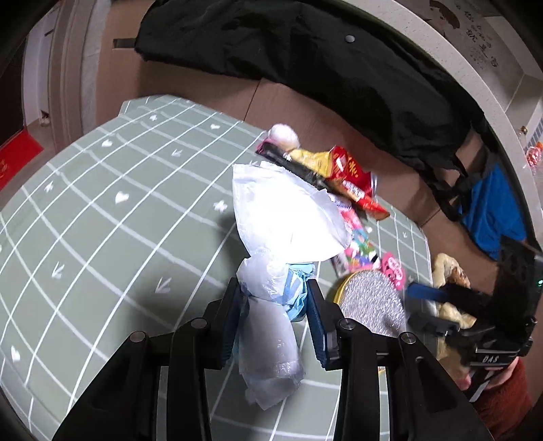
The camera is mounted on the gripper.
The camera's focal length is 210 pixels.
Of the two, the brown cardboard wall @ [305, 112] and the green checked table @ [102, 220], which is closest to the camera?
It's the green checked table.
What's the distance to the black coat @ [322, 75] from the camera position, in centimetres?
Close to 24.3cm.
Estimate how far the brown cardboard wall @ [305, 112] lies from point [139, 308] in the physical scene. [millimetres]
About 356mm.
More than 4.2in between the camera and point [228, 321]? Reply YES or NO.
NO
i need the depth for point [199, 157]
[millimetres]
Point [199, 157] sits about 242mm away.
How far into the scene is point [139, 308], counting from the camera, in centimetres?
The depth is 12.1cm.
